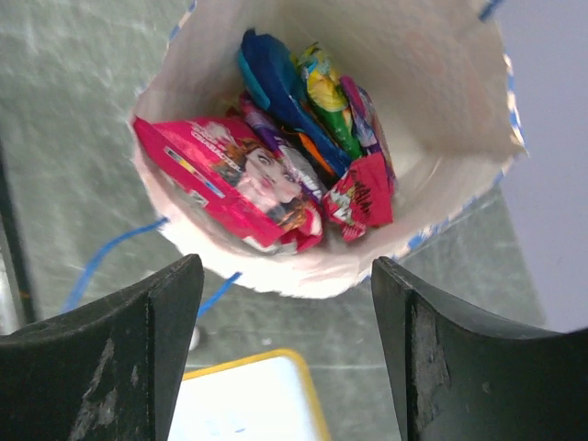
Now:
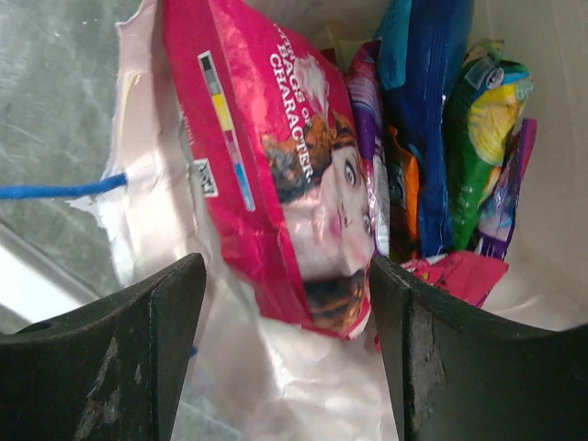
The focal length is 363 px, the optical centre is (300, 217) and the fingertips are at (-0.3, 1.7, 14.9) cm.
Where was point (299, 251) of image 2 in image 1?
[255, 202]
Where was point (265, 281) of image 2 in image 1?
[250, 224]
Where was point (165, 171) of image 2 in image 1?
[181, 210]
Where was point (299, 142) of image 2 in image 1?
[226, 159]
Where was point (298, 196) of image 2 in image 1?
[239, 180]
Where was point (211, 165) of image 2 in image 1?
[197, 192]
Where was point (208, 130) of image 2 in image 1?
[186, 177]
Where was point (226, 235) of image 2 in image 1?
[222, 218]
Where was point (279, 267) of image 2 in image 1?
[251, 213]
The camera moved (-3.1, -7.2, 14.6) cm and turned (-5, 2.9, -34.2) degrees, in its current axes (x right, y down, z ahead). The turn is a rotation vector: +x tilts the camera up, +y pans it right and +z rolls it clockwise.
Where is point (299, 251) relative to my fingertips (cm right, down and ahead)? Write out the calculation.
Same point in image 1: (255, 202)
Lens distortion: small
Without the rotation = (255, 202) rotated by (5, -2.9, 34.2) degrees = (263, 143)
Disparity in y = 143 - 251 = -108 px
Pixels from centre = 143 - 217 = -74 px
Depth = (focal length * move down - pixels from centre * move ahead) / disparity = (363 * (-7.2) - (-74) * 14.6) / (-108) = (-2613.6 - (-1080.4)) / (-108) = -1533.2 / (-108) = 14.2 cm
Right of the camera = (x - centre x) * depth / focal length = (299 - 300) * 14.2 / 363 = 0.0 cm
Down from the camera = (y - centre y) * depth / focal length = (251 - 217) * 14.2 / 363 = 1.3 cm
From the fingertips = (right, down, depth) - fingertips = (0.0, 1.3, 14.2) - (-0.3, 1.7, 14.9) = (0.3, -0.4, -0.7) cm
Would the fingertips close on that exact spot? yes
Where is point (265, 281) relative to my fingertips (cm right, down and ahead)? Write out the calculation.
Same point in image 1: (250, 224)
Lens distortion: small
Without the rotation = (250, 224) rotated by (5, -2.9, 34.2) degrees = (246, 159)
Disparity in y = 159 - 281 = -122 px
Pixels from centre = 159 - 217 = -58 px
Depth = (focal length * move down - pixels from centre * move ahead) / disparity = (363 * (-7.2) - (-58) * 14.6) / (-122) = (-2613.6 - (-846.8)) / (-122) = -1766.8 / (-122) = 14.5 cm
Right of the camera = (x - centre x) * depth / focal length = (265 - 300) * 14.5 / 363 = -1.4 cm
Down from the camera = (y - centre y) * depth / focal length = (281 - 217) * 14.5 / 363 = 2.6 cm
From the fingertips = (right, down, depth) - fingertips = (-1.4, 2.6, 14.5) - (-0.3, 1.7, 14.9) = (-1.1, 0.9, -0.4) cm
Would the fingertips close on that exact spot? yes
